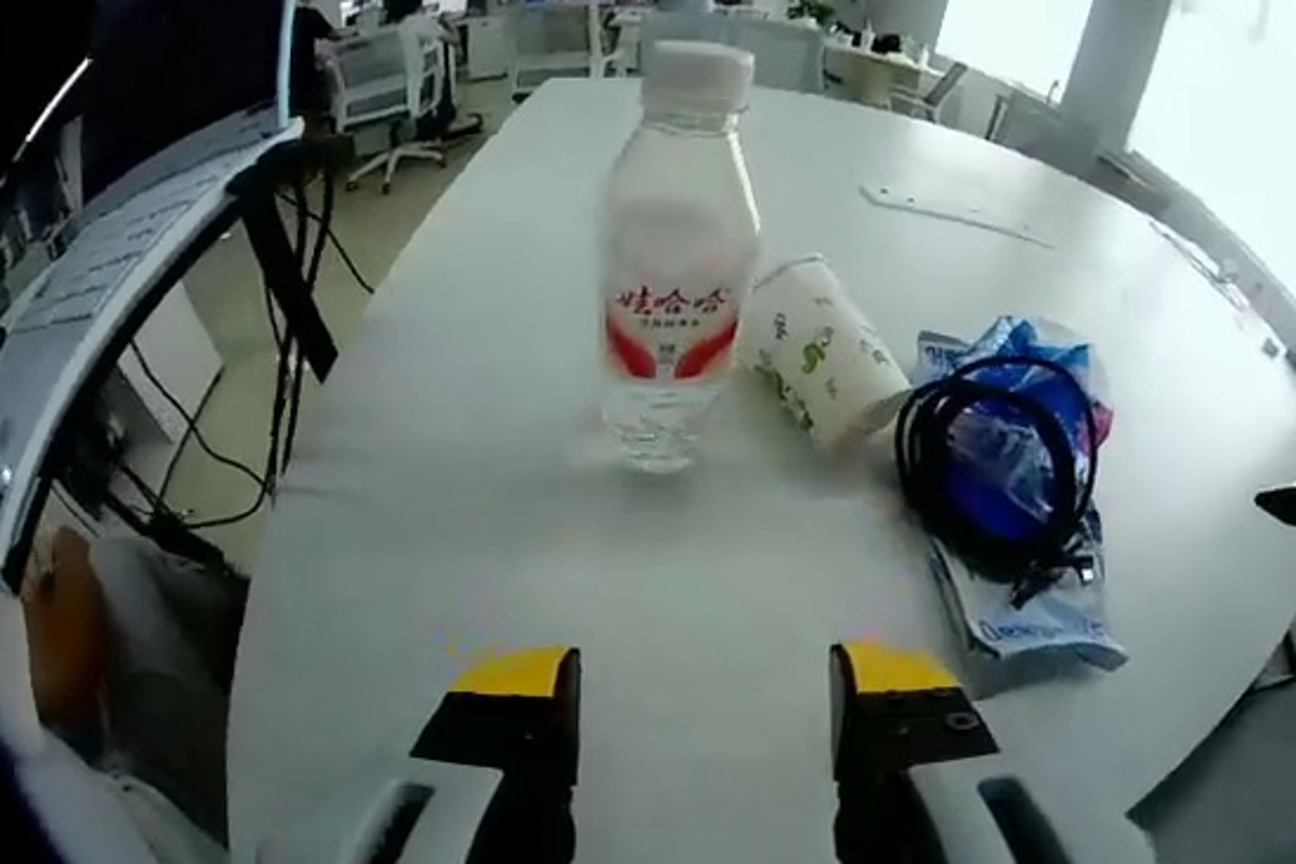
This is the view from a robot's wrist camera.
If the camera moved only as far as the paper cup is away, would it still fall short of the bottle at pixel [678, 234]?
No
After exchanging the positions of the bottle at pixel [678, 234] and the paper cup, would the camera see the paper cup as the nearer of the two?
Yes
